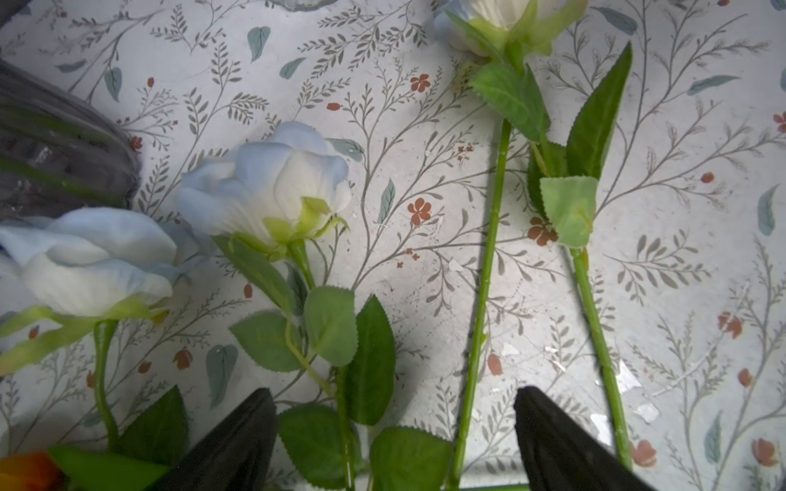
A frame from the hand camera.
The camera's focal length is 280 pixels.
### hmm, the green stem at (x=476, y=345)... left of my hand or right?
Right.

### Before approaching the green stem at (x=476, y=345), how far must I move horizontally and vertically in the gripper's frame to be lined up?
Right by 4.6 centimetres, down by 2.6 centimetres.

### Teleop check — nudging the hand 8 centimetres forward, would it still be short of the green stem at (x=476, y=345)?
No.

